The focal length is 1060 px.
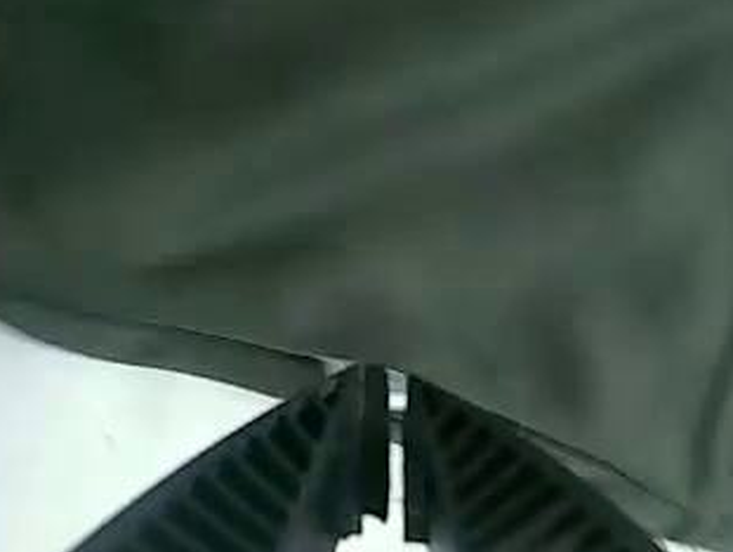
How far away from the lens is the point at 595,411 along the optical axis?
0.697 ft

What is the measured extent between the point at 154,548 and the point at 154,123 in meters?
0.116

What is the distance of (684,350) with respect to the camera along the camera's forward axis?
213 millimetres

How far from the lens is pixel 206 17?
0.201 meters

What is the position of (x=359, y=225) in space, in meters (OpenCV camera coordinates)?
(-0.001, -0.010, 0.208)

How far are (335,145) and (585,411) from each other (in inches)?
2.88

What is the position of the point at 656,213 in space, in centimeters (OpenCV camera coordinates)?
(5.8, -1.3, 21.0)

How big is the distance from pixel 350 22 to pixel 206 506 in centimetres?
11.8

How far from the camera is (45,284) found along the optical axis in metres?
0.205

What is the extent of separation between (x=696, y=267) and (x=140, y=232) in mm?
110

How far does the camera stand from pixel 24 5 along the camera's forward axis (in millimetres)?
200

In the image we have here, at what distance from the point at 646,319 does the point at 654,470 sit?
31 millimetres

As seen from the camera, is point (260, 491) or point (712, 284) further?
point (712, 284)

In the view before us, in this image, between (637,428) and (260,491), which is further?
(637,428)

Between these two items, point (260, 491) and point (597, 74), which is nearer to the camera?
point (260, 491)

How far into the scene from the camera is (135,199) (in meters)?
0.202

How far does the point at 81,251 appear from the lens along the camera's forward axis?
0.204 m

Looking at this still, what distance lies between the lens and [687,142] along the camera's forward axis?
208 millimetres

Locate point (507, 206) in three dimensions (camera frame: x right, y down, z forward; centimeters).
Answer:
(2.8, -1.4, 20.9)

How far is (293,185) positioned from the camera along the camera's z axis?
0.670 ft

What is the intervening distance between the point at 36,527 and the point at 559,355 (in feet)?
0.353
